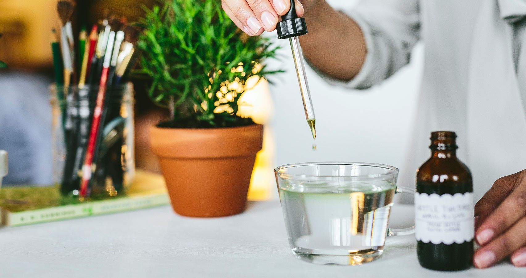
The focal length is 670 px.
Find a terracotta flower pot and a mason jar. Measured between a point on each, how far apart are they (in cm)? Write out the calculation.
Terracotta flower pot: at (208, 167), depth: about 61.9 cm
Mason jar: at (92, 140), depth: about 69.6 cm
Difference in the image plane: about 12.8 cm
Depth difference = 69.6 - 61.9 = 7.7 cm
Total distance = sqrt(difference in the image plane^2 + depth difference^2) = sqrt(12.8^2 + 7.7^2) = 14.9 cm
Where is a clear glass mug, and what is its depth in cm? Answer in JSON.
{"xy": [338, 209], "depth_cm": 48.6}
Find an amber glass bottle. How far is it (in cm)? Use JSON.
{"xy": [444, 208], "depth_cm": 45.8}
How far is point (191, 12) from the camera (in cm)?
62.8
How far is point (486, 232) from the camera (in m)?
0.48
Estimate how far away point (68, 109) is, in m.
0.71
